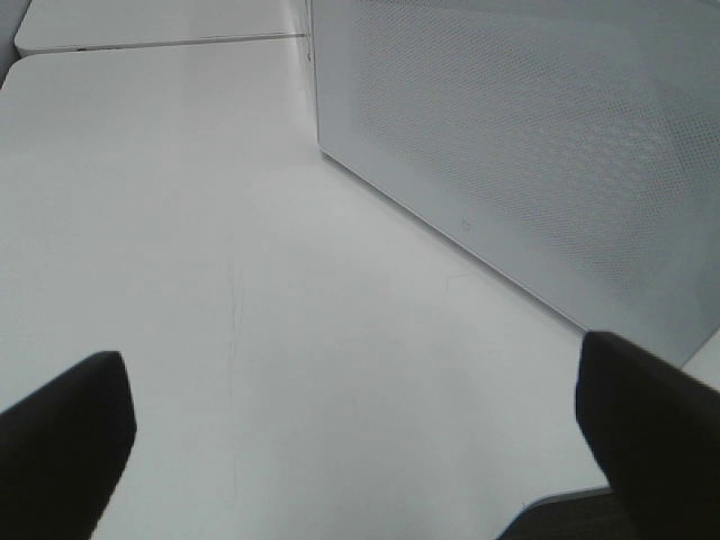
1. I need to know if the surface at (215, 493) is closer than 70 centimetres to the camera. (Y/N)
Y
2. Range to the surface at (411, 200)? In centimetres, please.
47.8
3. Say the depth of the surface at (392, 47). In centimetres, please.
39.2
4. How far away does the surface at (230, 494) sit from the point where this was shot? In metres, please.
0.338
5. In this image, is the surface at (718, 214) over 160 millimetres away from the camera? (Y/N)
Y
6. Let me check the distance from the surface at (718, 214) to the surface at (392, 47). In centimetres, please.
22.8
